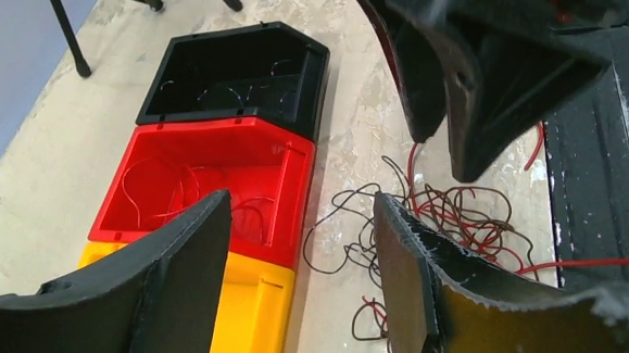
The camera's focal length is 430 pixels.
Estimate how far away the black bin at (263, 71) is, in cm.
47.4
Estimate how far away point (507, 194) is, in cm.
35.6
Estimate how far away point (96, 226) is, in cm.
37.4
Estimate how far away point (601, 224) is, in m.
0.319
